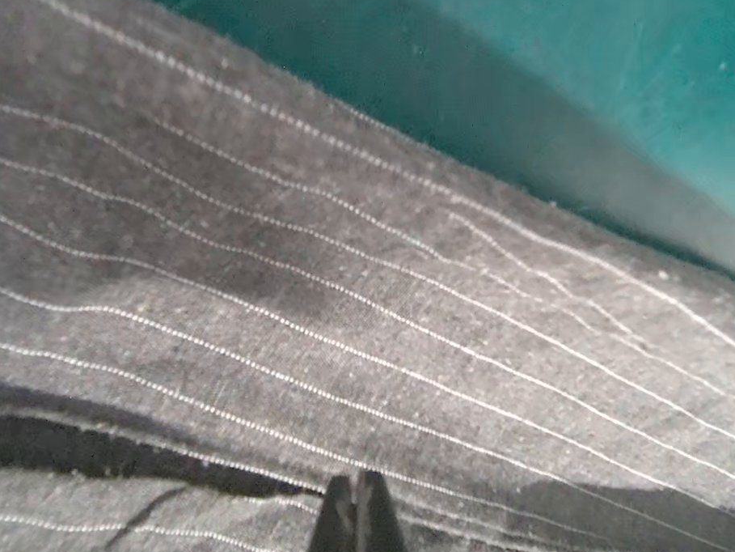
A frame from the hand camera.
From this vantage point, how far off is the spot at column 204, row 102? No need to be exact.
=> I'd estimate 9 centimetres.
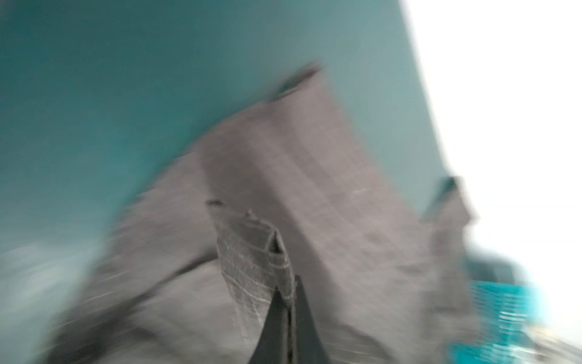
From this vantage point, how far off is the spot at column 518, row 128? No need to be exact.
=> I'd estimate 34 centimetres.
